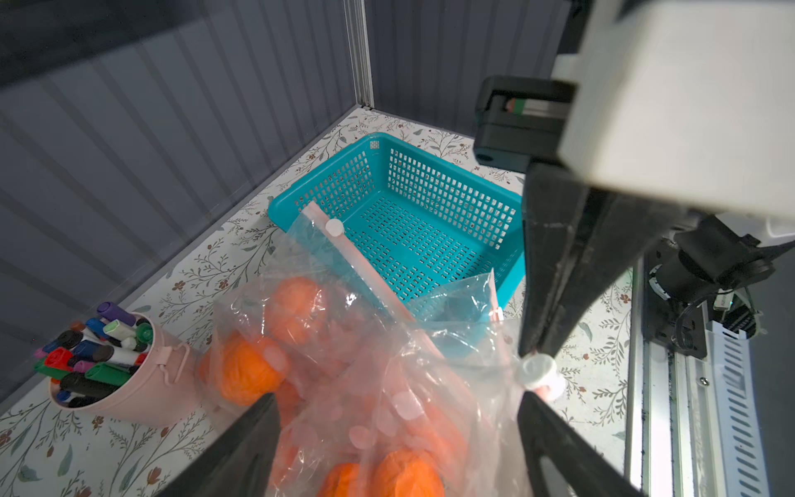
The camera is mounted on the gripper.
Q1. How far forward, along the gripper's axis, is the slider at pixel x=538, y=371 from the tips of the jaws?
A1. 1.0 inches

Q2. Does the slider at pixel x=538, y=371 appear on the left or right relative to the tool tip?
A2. Right

